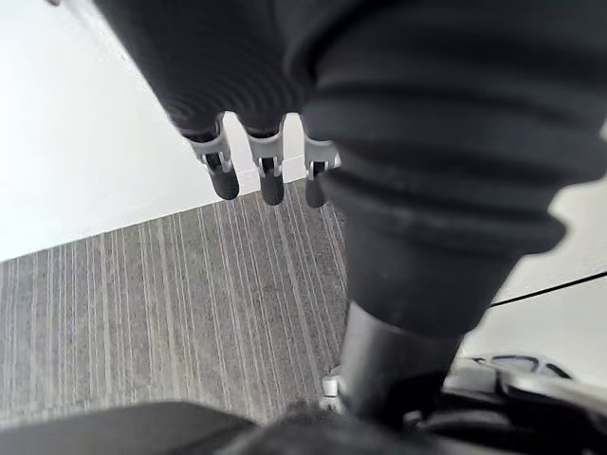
Give me the range from the camera to the surface at x=218, y=356. Measure in millimetres.
649

Need the farther of the surface at x=94, y=433 and the surface at x=73, y=157 from the camera.
surface at x=73, y=157

Who is nearer to the camera, the surface at x=442, y=440 or the surface at x=383, y=204?
surface at x=383, y=204

Need depth of the surface at x=324, y=69 from the camera. Measure in millimetres.
60

